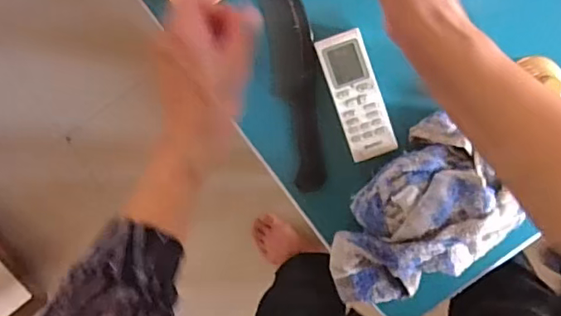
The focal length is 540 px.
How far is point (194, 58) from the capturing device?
363 mm

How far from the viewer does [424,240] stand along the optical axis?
487 millimetres

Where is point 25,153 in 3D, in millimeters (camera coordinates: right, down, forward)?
(-568, -10, 1224)

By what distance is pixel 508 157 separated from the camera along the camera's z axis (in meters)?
0.32

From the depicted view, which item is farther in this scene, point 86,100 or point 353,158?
point 86,100

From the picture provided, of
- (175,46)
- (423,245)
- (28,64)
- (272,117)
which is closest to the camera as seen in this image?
(175,46)

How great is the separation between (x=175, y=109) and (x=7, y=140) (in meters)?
1.02

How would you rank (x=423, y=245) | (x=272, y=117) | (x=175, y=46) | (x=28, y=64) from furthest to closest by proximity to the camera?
(x=28, y=64) → (x=272, y=117) → (x=423, y=245) → (x=175, y=46)

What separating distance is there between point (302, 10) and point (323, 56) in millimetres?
54

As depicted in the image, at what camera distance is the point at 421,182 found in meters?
0.49

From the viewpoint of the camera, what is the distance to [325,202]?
0.55 metres

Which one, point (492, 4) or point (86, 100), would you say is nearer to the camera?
point (492, 4)

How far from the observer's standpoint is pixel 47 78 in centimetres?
120.8

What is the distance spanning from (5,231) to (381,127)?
40.14 inches

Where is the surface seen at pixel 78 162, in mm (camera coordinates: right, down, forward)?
(-457, 9, 1240)

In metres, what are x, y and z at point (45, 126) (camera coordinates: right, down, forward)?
(-0.523, -0.071, 1.217)

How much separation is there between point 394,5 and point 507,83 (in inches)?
3.36

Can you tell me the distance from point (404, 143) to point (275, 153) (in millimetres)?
130

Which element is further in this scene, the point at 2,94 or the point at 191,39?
the point at 2,94

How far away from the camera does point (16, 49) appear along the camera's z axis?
46.75 inches

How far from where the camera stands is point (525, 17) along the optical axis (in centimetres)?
51.8

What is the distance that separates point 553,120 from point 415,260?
9.52 inches

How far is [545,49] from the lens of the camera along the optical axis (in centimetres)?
52.0
